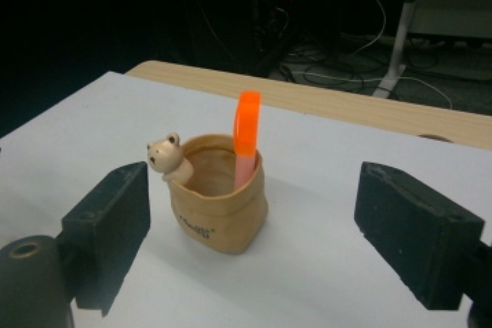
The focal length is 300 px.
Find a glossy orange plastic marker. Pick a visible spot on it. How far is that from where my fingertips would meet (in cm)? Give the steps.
Where the fingertips would meet: at (249, 179), depth ≈ 11.2 cm
Glossy orange plastic marker: at (248, 102), depth ≈ 19.3 cm
Ahead = object depth − fingertip depth = 19.3 − 11.2 = 8.1 cm
Right of the fingertips ≈ 0.6 cm
Down from the fingertips ≈ -4.5 cm
Straight-line distance = √(ahead² + right² + down²) = √(8.1² + 0.6² + (-4.5)²) = 9.3 cm
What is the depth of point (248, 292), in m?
0.230
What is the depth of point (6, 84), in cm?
74.8
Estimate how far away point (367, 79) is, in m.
1.548
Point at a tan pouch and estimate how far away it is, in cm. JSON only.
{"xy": [221, 214], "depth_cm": 21.4}
